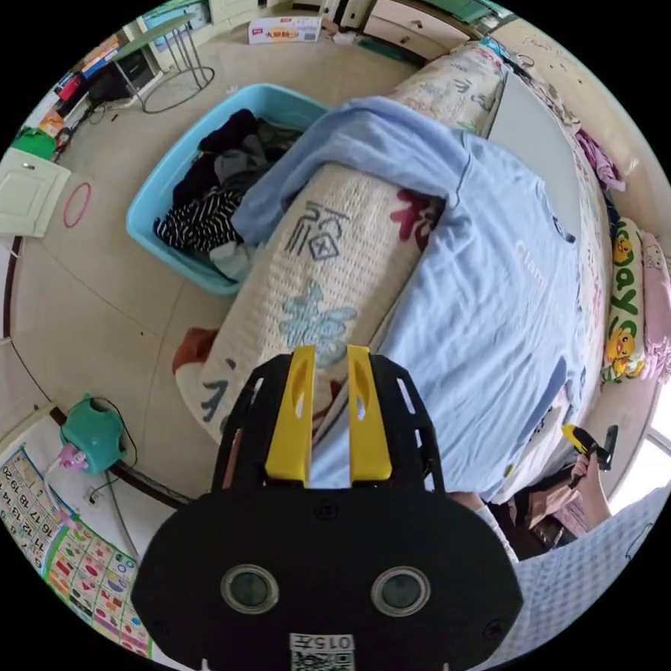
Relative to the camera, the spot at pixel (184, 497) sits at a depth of 904 mm.
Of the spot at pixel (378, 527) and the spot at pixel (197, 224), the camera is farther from the spot at pixel (197, 224).
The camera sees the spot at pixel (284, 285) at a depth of 238 mm.
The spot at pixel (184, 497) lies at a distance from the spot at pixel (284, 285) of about 1567 mm.
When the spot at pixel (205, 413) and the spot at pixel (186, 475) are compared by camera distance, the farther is the spot at pixel (186, 475).
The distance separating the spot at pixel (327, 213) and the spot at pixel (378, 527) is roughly 277 mm.
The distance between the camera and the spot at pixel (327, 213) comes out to 234 mm.
